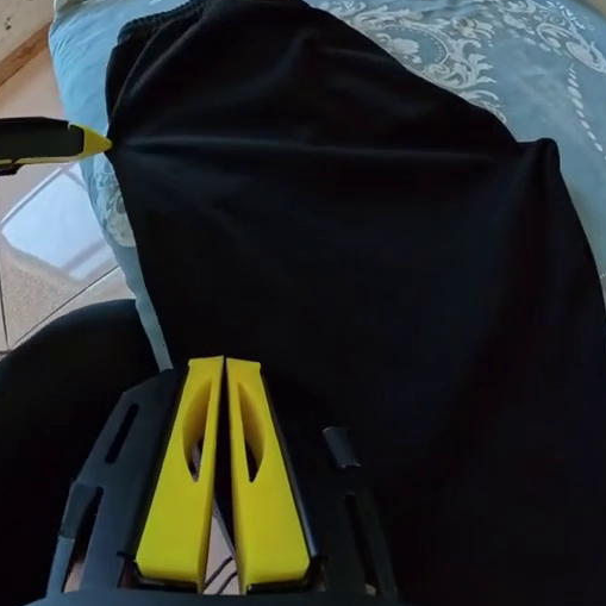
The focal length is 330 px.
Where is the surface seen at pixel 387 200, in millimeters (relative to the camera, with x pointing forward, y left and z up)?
(254, -65, 78)

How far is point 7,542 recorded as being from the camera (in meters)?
0.14

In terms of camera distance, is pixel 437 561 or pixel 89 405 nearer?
pixel 437 561

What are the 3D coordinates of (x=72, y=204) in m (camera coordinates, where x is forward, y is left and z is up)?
(1.117, 0.884, 0.443)

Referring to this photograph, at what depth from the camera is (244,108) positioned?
28.9 cm

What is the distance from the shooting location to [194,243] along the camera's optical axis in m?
0.25

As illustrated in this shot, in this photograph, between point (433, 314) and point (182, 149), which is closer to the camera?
point (433, 314)

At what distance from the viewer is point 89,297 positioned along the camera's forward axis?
3.113ft

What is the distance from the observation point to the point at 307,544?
57 mm

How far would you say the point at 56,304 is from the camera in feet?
3.16

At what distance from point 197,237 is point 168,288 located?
4.6 centimetres

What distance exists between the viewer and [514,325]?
20.9cm

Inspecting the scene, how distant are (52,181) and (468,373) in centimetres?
165.9

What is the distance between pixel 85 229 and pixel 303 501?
4.288 feet

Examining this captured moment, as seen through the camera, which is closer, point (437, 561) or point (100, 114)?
point (437, 561)

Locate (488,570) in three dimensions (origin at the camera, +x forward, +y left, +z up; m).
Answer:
(0.158, -0.134, -0.158)

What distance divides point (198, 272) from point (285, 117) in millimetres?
165

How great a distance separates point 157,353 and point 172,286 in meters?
0.06

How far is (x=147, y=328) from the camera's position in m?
0.25

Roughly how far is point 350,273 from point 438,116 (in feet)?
0.58

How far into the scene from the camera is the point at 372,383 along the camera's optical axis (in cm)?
20.8
